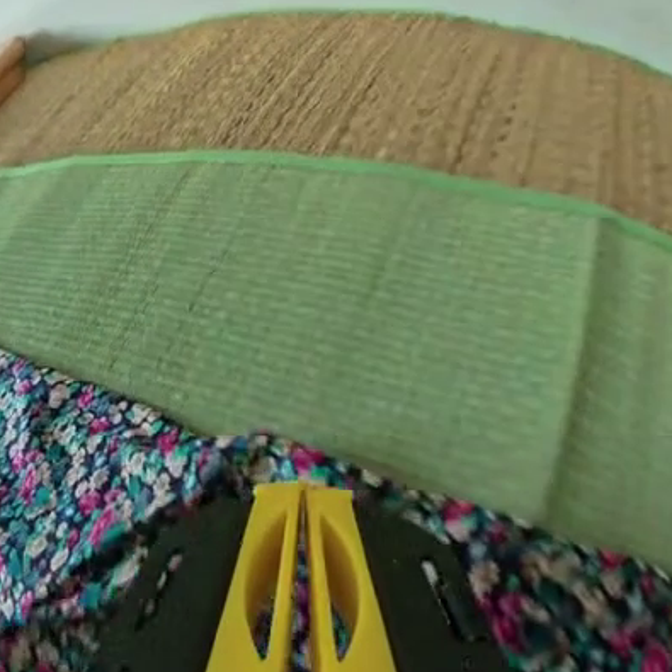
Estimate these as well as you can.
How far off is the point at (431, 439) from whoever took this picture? 0.192 m.
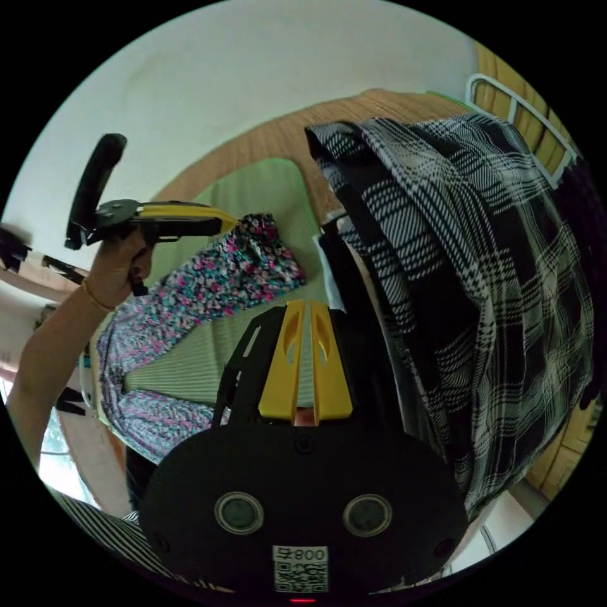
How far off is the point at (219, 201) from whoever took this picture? 0.267 m.
